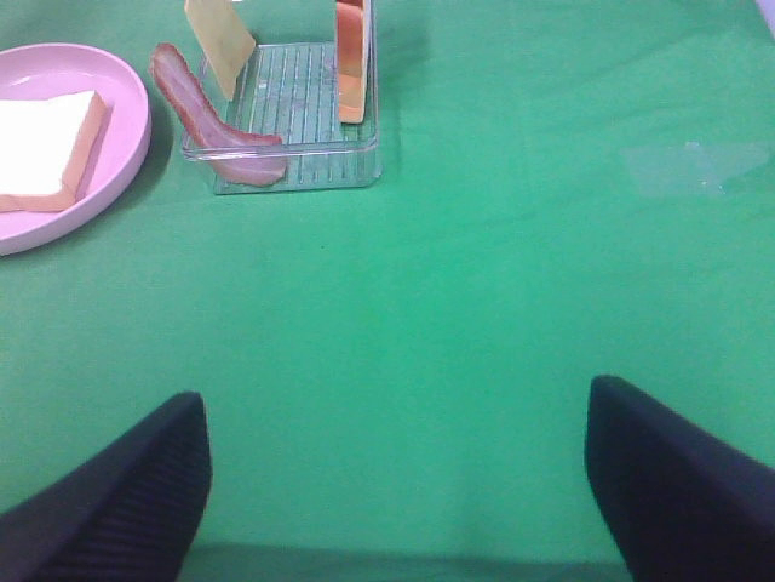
Starting from the centre of the picture, which direction leads away from the bacon strip at 171,73, left or right?
A. left B. right
B
To approach the yellow cheese slice at 227,43 from its side facing away from the gripper, should you come in from the right or left, in the camera's view?
A. right B. left
B
If the gripper closed right now aiming at the bacon strip at 171,73, on which side of the gripper, from the camera's view, would the bacon strip at 171,73 be left behind, right or left?
A. right B. left
B
